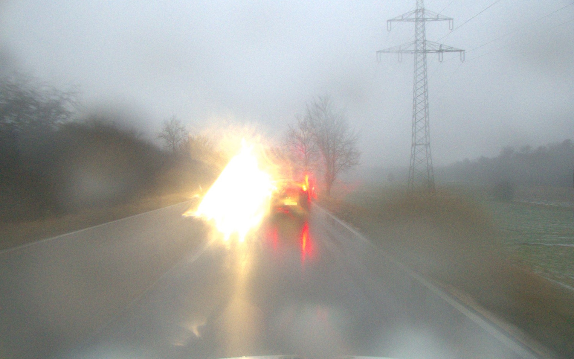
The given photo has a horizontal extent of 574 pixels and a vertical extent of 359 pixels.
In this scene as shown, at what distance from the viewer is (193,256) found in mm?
9260

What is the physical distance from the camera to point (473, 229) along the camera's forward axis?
145 feet

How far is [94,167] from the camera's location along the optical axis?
26252 millimetres

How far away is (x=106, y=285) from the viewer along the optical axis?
6727mm

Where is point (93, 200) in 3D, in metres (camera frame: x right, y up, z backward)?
(-9.84, -1.15, -23.96)

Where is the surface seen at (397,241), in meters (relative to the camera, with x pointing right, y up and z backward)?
(2.54, -1.50, -11.65)

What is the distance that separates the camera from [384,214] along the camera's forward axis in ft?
65.5

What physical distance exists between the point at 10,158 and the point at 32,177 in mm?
2526

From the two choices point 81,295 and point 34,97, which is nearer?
point 81,295

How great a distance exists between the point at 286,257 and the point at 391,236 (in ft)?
23.0

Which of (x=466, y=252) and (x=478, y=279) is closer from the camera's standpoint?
(x=478, y=279)

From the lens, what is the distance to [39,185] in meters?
19.1

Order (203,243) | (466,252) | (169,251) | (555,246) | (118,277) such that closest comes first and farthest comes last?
(118,277) < (466,252) < (169,251) < (203,243) < (555,246)

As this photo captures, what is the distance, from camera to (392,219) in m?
16.5

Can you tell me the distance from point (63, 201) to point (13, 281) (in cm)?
1535

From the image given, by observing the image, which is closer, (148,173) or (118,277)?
(118,277)

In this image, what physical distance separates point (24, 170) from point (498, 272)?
1915 cm

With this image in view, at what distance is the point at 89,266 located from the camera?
7.84m

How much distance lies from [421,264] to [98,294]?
5.51 metres

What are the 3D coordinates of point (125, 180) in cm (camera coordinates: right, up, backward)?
(-1005, -23, -2923)

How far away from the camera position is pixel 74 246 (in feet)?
35.3

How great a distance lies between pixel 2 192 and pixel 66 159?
5.97 m

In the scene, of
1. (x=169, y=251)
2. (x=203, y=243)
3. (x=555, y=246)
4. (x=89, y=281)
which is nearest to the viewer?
(x=89, y=281)
